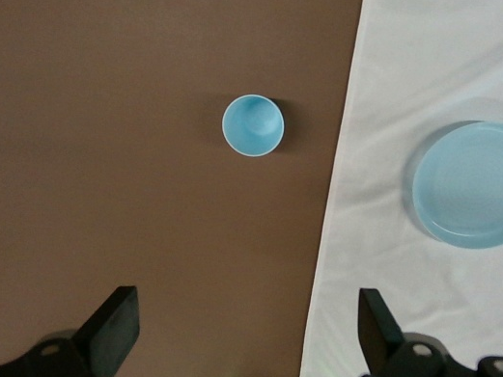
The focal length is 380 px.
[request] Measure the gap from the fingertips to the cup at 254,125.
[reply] 0.382 m.
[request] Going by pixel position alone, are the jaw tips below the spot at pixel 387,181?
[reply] Yes.
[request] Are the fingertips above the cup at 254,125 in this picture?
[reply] No.
